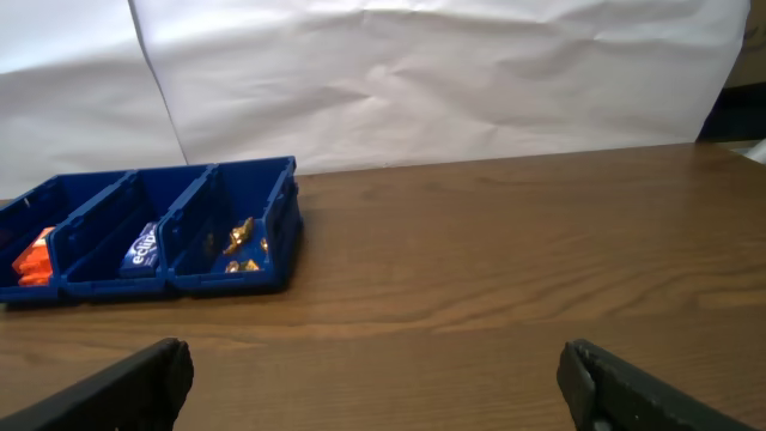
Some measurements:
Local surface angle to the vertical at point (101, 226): 4°
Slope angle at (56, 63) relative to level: 87°
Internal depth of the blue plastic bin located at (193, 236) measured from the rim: 3.1 in
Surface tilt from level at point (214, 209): 87°
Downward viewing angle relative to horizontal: 30°
